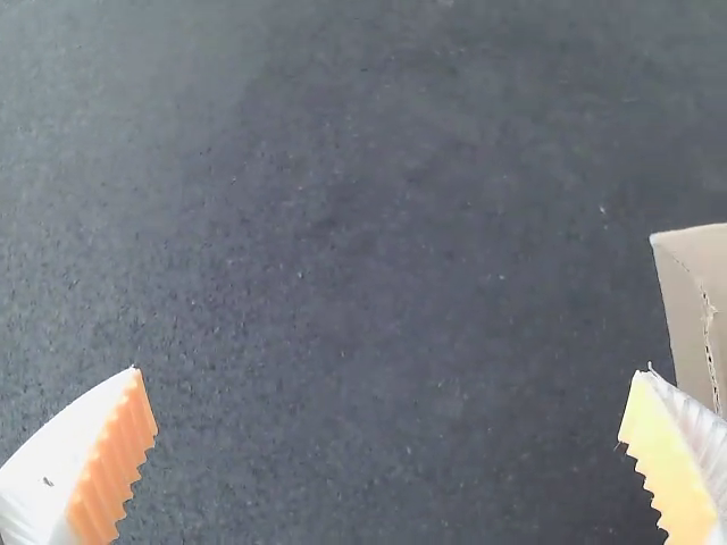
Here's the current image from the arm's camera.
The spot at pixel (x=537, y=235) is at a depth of 326 mm.
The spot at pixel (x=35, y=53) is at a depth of 424 mm.
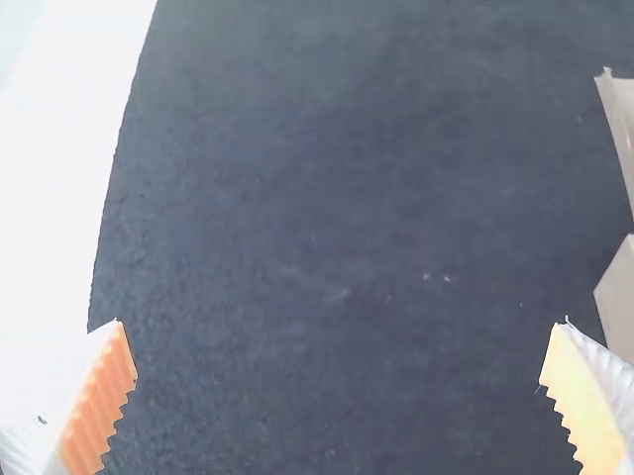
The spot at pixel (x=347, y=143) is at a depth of 507 mm.
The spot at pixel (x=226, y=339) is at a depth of 408 mm.
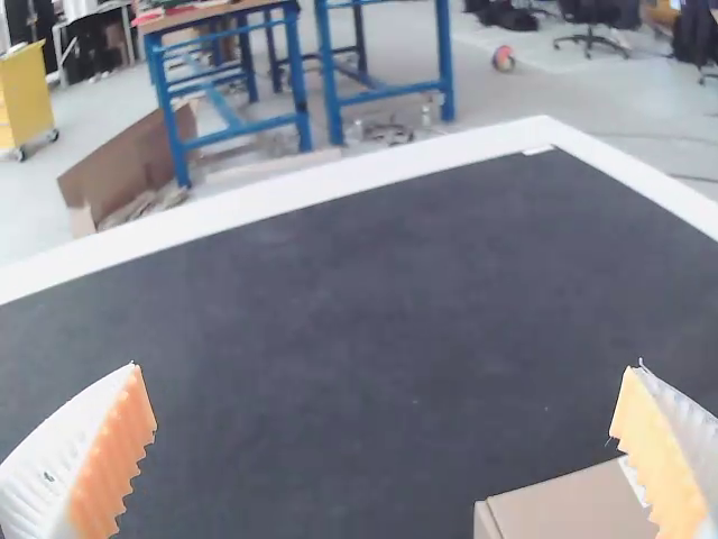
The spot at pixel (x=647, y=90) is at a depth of 4019 mm.
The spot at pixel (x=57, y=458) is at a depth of 93 mm.
